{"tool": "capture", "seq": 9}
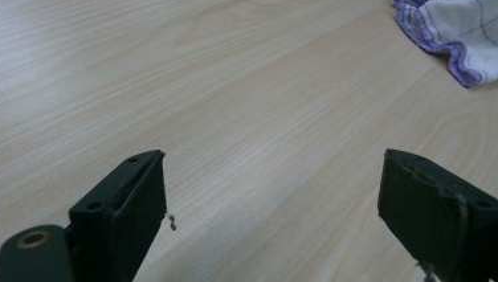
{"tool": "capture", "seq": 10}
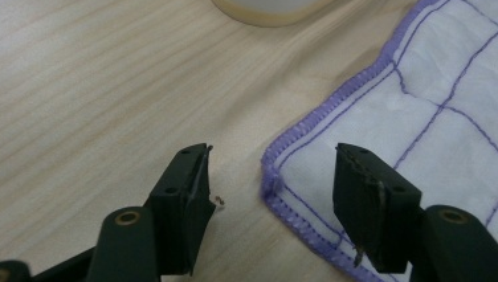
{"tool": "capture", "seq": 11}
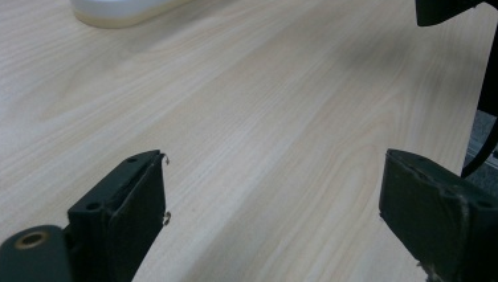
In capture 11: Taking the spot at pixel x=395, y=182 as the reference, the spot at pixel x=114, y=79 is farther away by one hundred twenty-six millimetres.
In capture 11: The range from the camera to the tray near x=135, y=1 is two hundred forty-one millimetres.
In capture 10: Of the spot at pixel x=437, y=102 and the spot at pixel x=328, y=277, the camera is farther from the spot at pixel x=437, y=102.
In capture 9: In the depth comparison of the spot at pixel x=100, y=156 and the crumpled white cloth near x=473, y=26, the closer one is the spot at pixel x=100, y=156.
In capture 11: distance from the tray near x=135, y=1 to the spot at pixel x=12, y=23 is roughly ninety-eight millimetres
